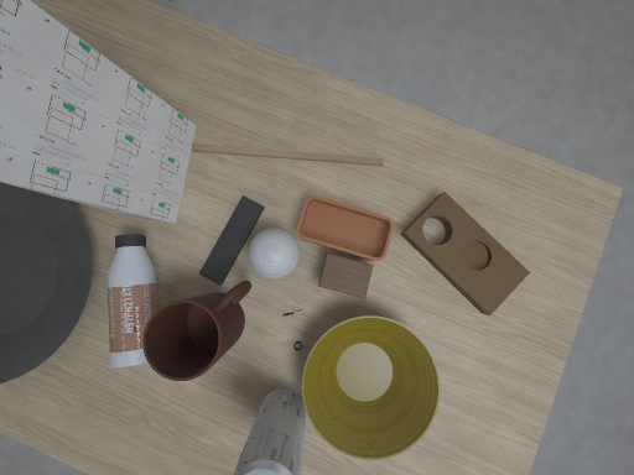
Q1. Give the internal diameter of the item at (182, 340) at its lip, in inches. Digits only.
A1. 2.6

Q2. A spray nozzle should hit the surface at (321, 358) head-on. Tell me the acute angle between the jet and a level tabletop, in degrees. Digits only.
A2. 41

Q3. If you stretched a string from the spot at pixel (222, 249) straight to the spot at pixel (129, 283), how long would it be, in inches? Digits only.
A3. 4.0

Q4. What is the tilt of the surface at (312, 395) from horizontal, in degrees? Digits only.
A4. 50

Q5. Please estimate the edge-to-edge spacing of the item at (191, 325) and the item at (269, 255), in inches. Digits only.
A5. 0.5

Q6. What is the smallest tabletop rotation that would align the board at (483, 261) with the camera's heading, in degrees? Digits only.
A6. 45

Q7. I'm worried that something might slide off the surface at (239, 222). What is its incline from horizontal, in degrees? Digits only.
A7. 0

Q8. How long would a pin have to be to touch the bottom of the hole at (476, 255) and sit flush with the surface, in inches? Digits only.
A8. 0.3

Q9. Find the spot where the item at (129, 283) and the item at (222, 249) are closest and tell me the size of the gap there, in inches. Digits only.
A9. 1.8

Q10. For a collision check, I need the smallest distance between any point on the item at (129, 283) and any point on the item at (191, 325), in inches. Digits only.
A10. 0.9

